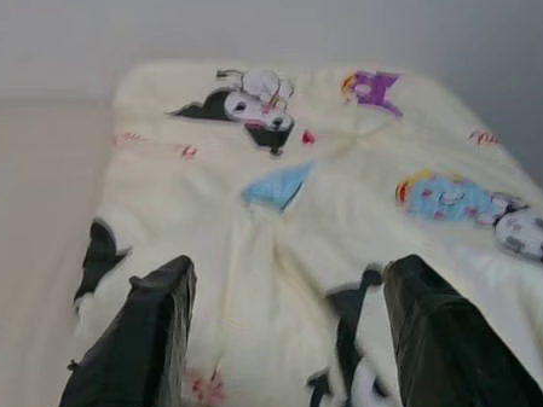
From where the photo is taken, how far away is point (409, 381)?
9.1cm

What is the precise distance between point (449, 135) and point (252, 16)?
0.392 meters

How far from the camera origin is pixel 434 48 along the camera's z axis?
3.067 feet

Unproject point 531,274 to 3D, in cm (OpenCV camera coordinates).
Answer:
(19.4, 5.4, 37.8)

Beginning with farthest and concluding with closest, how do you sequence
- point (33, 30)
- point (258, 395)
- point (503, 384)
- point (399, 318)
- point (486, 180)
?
point (33, 30) → point (486, 180) → point (258, 395) → point (399, 318) → point (503, 384)

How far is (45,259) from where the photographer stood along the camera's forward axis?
21.06 inches

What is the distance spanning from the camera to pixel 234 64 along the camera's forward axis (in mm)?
868

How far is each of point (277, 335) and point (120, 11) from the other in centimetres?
69.7

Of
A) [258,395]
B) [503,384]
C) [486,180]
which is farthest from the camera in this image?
[486,180]

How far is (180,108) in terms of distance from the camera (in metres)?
0.767

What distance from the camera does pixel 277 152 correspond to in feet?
2.251

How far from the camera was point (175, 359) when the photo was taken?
0.082m

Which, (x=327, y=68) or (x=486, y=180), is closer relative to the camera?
(x=486, y=180)

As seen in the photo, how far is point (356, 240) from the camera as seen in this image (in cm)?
38.9

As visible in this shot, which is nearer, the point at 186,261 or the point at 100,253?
the point at 186,261

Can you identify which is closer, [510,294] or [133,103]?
[510,294]

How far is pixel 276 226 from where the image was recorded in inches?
17.14

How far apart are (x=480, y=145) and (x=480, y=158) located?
0.043 m

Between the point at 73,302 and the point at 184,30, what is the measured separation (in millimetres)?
558

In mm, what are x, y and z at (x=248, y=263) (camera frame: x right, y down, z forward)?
(-19, 48, 391)

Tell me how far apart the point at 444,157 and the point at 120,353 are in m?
0.721

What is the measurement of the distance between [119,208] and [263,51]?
48.1cm

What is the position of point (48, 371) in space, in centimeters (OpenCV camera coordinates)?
(-19.6, 14.8, 41.6)
